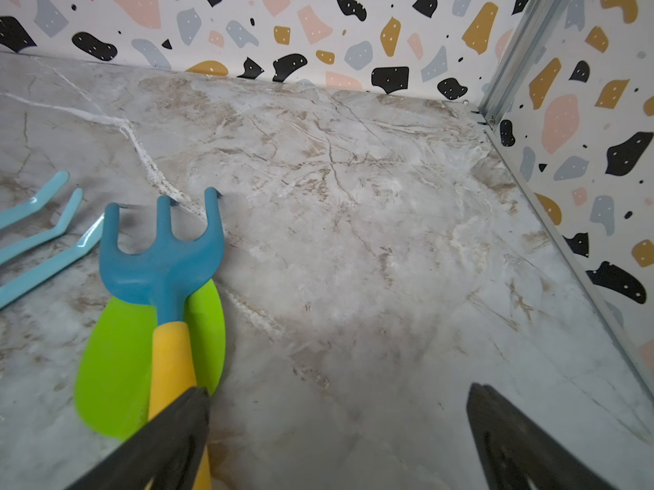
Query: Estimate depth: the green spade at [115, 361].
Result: The picture puts the green spade at [115, 361] at a depth of 15.4 centimeters.
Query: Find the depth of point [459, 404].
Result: Relative to the camera, point [459, 404] sits at a depth of 16.1 centimeters.
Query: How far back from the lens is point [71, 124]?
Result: The z-distance from the camera to point [71, 124] is 27.5 centimeters.
